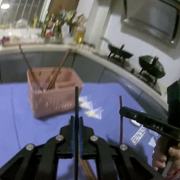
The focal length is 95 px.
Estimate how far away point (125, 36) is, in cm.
92.0
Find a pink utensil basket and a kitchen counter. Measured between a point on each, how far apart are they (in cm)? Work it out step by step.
Pink utensil basket: pixel (51, 95), depth ≈ 24.5 cm
Kitchen counter: pixel (47, 46), depth ≈ 68.8 cm
Difference in the image plane ≈ 46.0 cm
Depth difference = 68.8 - 24.5 = 44.3 cm
Distance = sqrt(difference in the image plane^2 + depth difference^2) = sqrt(46.0^2 + 44.3^2) = 63.9 cm
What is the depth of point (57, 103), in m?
0.278
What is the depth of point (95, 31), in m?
1.105
